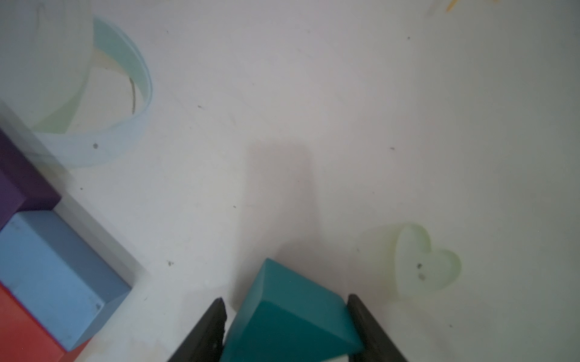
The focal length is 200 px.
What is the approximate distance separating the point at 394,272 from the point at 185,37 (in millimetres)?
159

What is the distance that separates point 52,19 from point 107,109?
0.059m

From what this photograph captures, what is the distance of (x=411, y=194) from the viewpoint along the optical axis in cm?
10.3

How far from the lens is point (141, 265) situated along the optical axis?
10.8cm

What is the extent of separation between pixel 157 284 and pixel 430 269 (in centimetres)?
14.1

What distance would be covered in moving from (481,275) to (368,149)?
8.0cm

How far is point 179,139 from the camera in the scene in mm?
109

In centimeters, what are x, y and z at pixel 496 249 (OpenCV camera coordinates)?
(10.5, 2.8, 10.0)

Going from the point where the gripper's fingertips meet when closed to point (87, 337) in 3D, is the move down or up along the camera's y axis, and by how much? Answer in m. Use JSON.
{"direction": "down", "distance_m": 0.018}

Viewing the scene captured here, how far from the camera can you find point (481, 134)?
102 millimetres

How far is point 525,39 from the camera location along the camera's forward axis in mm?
102

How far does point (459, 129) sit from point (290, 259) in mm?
106

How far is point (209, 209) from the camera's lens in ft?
0.351

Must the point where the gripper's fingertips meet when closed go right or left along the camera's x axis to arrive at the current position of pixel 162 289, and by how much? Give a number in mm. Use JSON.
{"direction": "left", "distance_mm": 65}

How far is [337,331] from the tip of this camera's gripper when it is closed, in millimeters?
28

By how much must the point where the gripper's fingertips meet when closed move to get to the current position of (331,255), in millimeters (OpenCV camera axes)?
(23, -19, 9)

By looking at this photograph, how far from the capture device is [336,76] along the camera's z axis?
106mm

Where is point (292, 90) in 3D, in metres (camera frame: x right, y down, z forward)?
(0.004, -0.048, 0.107)

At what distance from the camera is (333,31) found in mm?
107

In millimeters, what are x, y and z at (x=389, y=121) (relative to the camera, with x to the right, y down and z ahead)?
(54, -33, 104)

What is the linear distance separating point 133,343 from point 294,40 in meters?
0.173

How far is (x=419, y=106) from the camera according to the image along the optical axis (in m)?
0.104
